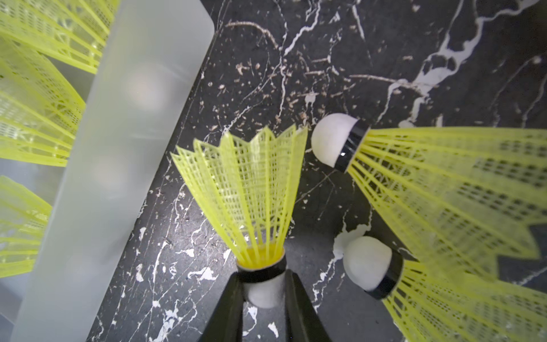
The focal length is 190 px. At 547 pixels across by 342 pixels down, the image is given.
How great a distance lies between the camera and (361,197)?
0.379ft

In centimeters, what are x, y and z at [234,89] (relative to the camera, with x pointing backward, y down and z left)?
(-11.9, -4.8, 2.0)

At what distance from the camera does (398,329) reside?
12.2cm

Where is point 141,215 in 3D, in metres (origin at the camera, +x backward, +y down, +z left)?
(-0.140, 0.029, 0.090)

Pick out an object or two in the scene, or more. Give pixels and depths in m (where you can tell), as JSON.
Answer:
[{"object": "frosted translucent plastic storage box", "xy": [118, 141], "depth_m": 0.091}, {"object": "table", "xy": [295, 44], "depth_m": 0.111}, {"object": "neon yellow-green plastic shuttlecock", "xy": [245, 193]}]

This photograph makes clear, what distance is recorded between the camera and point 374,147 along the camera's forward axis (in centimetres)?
8.7

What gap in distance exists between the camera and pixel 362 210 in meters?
0.116

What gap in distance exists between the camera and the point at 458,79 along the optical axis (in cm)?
10.1

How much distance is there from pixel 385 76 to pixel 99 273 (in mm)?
215

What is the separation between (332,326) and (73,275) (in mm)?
161

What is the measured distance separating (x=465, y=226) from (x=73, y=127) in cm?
18.1

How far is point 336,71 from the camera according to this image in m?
0.109

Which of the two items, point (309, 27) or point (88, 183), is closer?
point (88, 183)

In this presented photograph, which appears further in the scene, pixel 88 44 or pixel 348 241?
pixel 348 241

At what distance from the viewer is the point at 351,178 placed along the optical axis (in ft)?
0.378

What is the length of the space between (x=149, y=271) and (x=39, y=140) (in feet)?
0.332

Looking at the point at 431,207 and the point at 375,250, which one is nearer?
the point at 431,207

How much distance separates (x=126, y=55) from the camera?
0.244 feet
